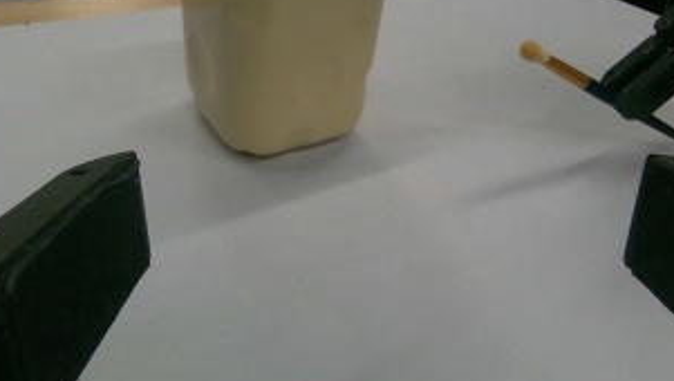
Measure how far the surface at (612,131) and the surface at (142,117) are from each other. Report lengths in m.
0.305m.
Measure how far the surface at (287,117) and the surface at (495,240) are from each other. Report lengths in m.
0.118m.
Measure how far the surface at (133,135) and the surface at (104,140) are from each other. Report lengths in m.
0.015m.
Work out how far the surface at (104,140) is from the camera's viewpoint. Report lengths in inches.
10.1in.
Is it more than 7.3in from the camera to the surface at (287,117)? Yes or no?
Yes.
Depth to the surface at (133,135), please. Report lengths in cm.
26.3cm.
